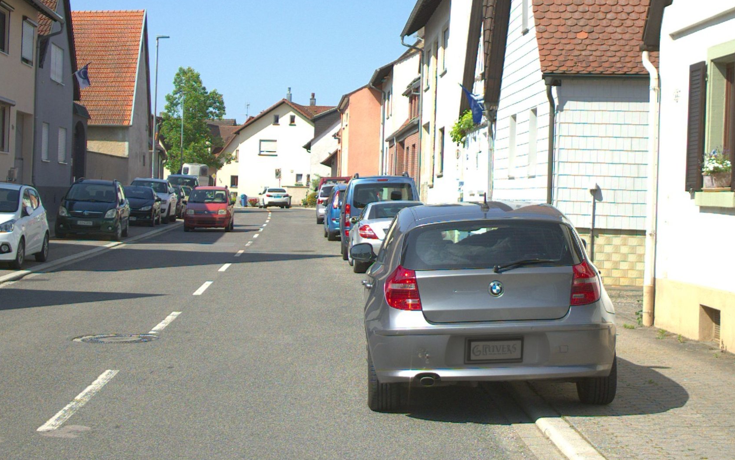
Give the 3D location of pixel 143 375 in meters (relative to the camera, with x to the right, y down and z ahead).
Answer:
(-1.87, 1.21, 12.47)

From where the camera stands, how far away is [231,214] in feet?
165

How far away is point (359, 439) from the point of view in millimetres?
9271

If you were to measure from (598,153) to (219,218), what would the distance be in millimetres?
28391

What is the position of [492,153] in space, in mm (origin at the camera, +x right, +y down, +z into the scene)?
(2874, -1748, 34366)

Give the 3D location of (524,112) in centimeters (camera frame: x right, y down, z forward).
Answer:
(301, -225, 2872)

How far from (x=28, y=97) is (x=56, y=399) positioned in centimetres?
3627

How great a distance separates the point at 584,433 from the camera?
940 cm

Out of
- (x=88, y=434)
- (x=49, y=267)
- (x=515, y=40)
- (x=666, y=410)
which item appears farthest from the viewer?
(x=515, y=40)

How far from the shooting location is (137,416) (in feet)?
34.0

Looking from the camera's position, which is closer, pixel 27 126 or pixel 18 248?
pixel 18 248

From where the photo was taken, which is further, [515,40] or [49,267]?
[515,40]

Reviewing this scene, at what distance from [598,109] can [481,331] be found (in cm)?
1390

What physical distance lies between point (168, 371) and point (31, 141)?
1516 inches

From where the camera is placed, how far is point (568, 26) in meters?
23.9

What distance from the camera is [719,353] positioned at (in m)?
14.0

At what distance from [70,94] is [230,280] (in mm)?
31304

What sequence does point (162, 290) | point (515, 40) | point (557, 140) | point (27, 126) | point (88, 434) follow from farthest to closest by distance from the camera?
point (27, 126) > point (515, 40) > point (557, 140) > point (162, 290) > point (88, 434)

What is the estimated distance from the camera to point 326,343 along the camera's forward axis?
15.0 metres

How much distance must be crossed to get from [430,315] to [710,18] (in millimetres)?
6586

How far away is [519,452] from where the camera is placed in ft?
30.2

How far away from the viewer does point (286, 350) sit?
14301 mm

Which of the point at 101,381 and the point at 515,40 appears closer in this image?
the point at 101,381
